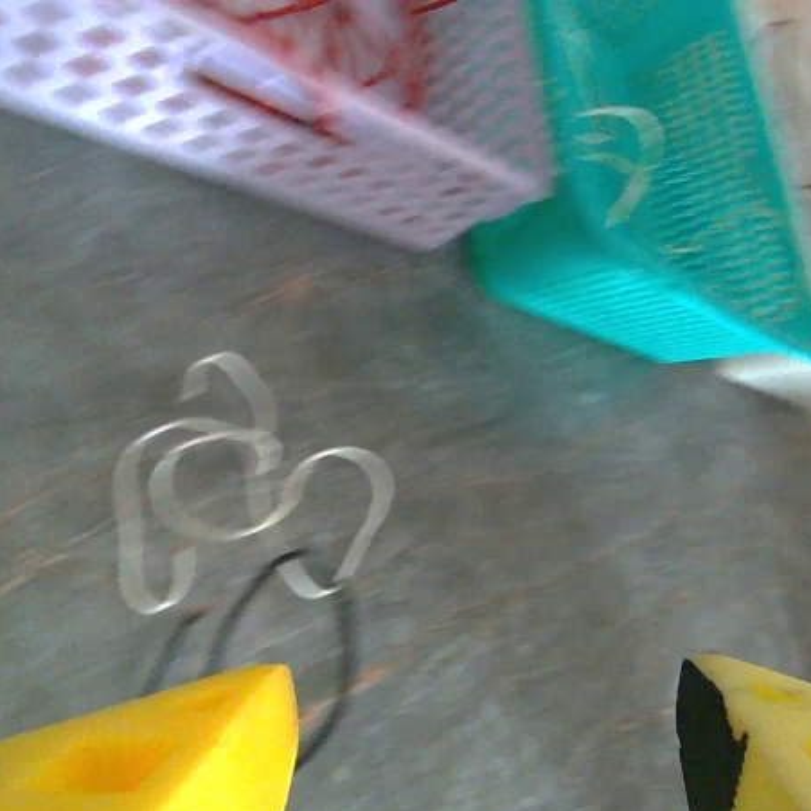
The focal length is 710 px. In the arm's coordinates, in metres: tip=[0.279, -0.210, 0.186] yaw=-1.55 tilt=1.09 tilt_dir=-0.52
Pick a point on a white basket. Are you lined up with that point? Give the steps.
White basket: at (96, 67)
Where the gripper would land if lowered straight down: (78, 722)
Error right in the image: about -0.048 m (as if seen from straight overhead; perspective puts the point's pixel right of the landing spot)
Error up in the image: about 0.199 m
Image right, in the arm's axes = (cos(yaw), sin(yaw)) = (cos(-1.55), sin(-1.55)) = (0.021, -1.000)
Image up, in the arm's axes = (-sin(yaw), cos(yaw)) = (1.000, 0.021)
Move = error right * image right + error up * image up = -0.048 * (0.021, -1.000) + 0.199 * (1.000, 0.021) = (0.198, 0.052) m
Goal = tip + move = (0.279, -0.210) + (0.198, 0.052) = (0.477, -0.158) m
Distance to move = sqrt(0.198^2 + 0.052^2) = 0.205 m
Lined up (within 0.02 m)? 0.205 >= 0.02, so no
